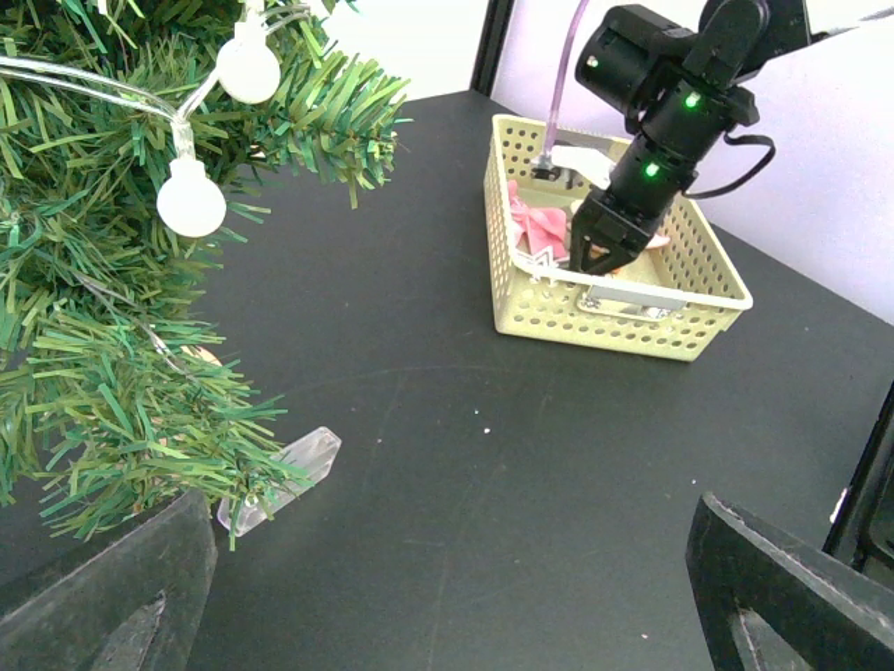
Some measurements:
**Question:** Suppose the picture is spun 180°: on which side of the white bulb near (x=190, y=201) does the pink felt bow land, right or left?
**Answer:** left

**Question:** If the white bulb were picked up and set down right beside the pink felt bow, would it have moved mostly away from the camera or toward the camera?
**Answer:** away from the camera

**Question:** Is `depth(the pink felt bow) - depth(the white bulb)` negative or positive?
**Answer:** positive

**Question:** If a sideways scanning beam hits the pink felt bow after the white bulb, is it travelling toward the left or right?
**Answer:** right

